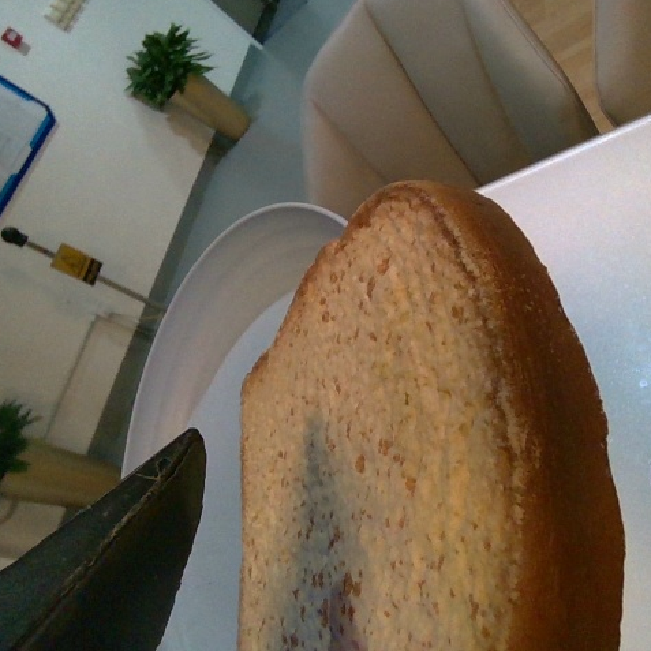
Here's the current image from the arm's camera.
How far must the end effector move forward until its tips are level with the plate at 229,303? Measure in cm. Reply in plain English.
Answer:
Counting only the direction the gripper points, the plate at 229,303 is ahead of the jaw tips by 13.9 centimetres.
Measure the gap from the fingertips to the bread at 430,507. Measure in cm. Reply in plain English.
Answer:
The Euclidean distance from the gripper fingertips to the bread at 430,507 is 2.0 centimetres.
Is the plate at 229,303 located at the right of the gripper, in this picture? True or false?
Answer:
false
